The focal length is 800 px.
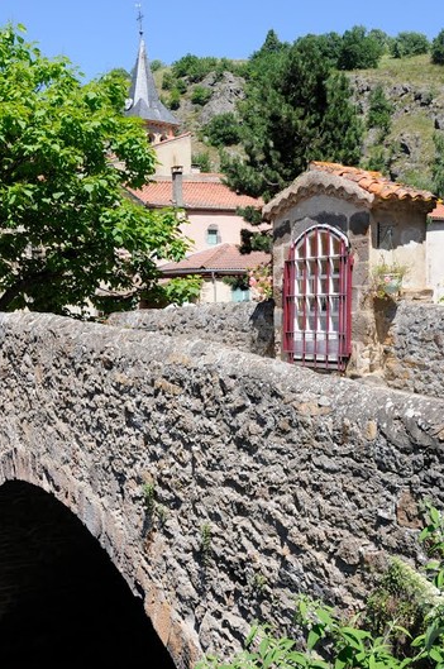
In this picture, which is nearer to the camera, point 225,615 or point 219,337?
point 225,615

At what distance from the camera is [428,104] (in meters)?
69.2

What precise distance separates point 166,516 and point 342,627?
6.34 ft

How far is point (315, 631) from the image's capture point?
10.8 feet

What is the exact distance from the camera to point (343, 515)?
3714 mm

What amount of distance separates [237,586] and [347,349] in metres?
3.32

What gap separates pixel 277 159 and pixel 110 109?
9.09 metres

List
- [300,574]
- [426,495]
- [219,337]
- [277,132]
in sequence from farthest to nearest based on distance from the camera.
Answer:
[277,132] → [219,337] → [300,574] → [426,495]

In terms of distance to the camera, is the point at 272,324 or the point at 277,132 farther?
the point at 277,132

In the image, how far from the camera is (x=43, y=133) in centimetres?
1212

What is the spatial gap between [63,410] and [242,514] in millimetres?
2421

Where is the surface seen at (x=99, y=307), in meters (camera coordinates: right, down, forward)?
(-2.24, -0.49, 14.55)

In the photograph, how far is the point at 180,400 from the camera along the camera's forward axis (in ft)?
15.9

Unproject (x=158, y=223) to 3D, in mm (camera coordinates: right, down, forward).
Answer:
(-1148, -2022, 14476)

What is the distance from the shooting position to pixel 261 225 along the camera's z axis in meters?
25.3

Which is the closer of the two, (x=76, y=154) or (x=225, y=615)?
(x=225, y=615)

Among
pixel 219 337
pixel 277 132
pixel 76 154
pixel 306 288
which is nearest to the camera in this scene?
pixel 306 288

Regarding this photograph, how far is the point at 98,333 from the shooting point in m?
5.95

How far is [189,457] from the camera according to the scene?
15.7ft

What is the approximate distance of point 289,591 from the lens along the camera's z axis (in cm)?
409

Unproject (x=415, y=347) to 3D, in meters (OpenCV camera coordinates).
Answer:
(1.72, 0.11, 7.12)

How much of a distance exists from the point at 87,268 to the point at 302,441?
1074 cm

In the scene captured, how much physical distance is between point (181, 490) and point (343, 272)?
126 inches
